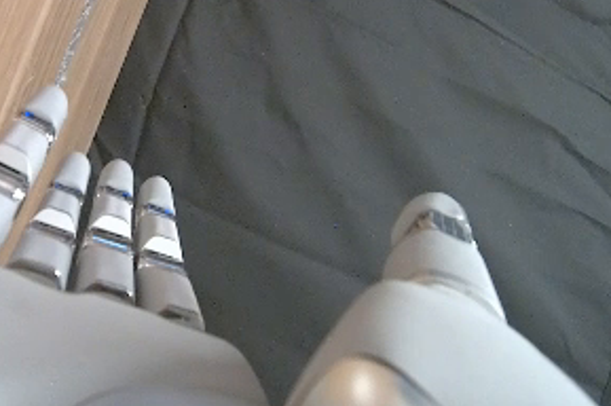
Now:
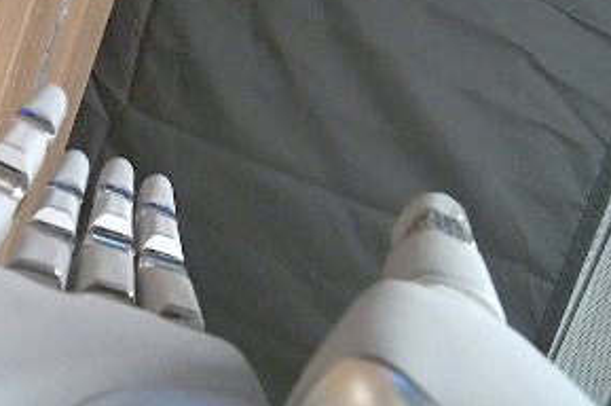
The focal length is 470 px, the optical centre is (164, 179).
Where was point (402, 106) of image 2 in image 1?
[427, 186]
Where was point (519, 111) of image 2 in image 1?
[553, 196]
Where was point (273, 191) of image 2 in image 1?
[287, 272]
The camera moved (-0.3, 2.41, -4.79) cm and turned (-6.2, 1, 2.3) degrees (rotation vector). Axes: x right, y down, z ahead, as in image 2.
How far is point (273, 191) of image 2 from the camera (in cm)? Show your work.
Same point in image 1: (287, 272)
Lens distortion: small, but non-square pixels can throw off triangulation
Depth ≈ 70.1 cm
